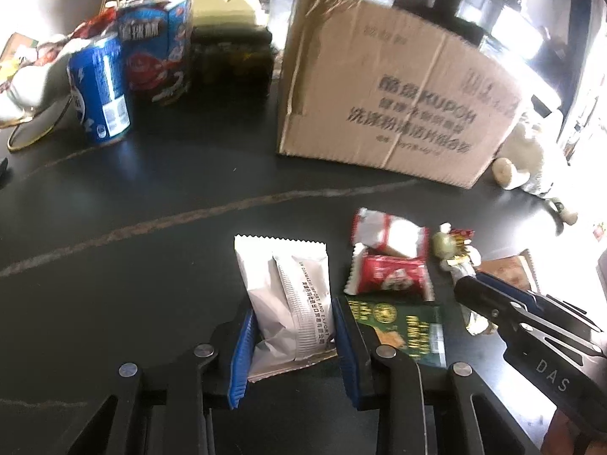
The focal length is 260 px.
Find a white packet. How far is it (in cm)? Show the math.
Position in the image: (287, 301)
Endpoints: (252, 307), (331, 299)
Size in pixels = sqrt((331 - 252)**2 + (307 - 299)**2) = 79 px
Real size ~ 3.5 cm
Depth = focal length * real size / size in pixels = 260 * 3.5 / 79 = 11.5 cm
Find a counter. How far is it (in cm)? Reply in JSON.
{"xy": [127, 246], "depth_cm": 15.6}
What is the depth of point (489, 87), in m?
0.15
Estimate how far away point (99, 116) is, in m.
0.18
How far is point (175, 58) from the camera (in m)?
0.22
